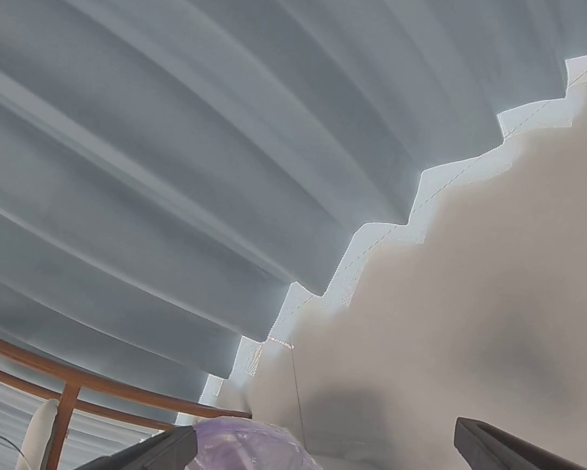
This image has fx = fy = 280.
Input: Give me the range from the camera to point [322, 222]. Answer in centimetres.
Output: 54.9
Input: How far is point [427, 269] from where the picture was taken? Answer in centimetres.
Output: 42.3
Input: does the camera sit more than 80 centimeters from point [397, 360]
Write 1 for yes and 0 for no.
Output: 0
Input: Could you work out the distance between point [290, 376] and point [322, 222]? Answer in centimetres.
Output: 32.3
